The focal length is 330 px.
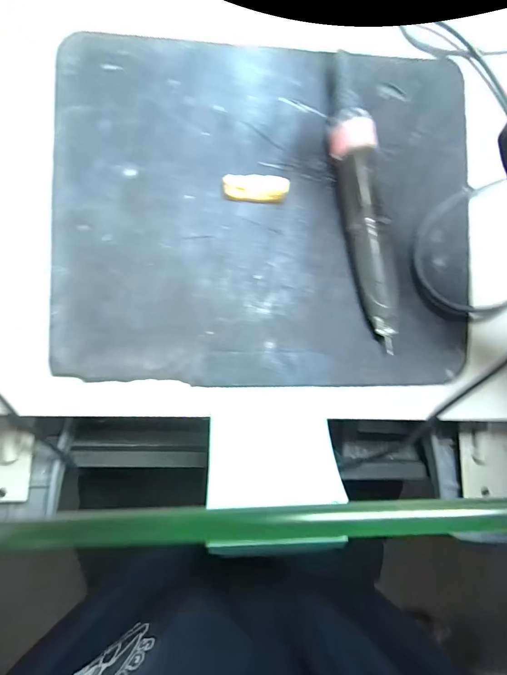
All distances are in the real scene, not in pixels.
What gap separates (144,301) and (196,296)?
3.5 centimetres

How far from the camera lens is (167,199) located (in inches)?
9.16

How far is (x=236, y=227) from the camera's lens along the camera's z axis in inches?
9.30

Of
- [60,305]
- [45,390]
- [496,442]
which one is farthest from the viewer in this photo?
[496,442]

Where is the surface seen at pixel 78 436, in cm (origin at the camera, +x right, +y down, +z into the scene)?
(-18.0, 10.2, 34.5)

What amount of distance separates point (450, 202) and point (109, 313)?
0.253m

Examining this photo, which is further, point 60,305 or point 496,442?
point 496,442

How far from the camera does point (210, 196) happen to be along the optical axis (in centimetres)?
23.6

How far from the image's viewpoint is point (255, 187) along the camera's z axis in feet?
0.746

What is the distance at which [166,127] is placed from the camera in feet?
0.763

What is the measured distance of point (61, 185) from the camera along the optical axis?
0.746ft

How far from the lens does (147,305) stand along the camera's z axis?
22.9 centimetres

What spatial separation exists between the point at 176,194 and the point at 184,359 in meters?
0.115

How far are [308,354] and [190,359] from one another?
0.084 metres

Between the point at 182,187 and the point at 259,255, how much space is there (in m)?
0.072

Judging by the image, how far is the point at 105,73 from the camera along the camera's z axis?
8.96 inches

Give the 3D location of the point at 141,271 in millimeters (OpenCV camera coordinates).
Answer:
(-77, -45, 230)

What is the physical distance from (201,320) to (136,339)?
0.149 feet

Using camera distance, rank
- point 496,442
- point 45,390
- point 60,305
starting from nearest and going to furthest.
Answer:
point 60,305 < point 45,390 < point 496,442

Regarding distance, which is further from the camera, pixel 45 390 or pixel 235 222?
pixel 45 390

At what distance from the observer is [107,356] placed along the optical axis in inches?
8.95

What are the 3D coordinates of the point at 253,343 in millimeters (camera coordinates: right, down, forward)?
(0, 4, 239)
